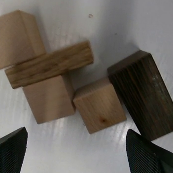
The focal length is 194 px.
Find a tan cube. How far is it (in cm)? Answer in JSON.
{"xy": [99, 105], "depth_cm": 13.3}
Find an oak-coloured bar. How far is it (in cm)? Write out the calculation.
Position in the image: (49, 65)
Endpoints: (8, 79), (91, 51)
Size in the image = sqrt((91 - 8)^2 + (79 - 51)^2) = 88 px
Actual size ≈ 5.9 cm
Depth = focal length * actual size / size in the image = 194 * 5.9 / 88 = 13.0 cm
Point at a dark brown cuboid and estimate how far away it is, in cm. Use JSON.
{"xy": [145, 94], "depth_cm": 12.9}
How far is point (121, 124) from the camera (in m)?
0.172
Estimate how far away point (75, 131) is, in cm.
17.6
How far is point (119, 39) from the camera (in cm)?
14.6
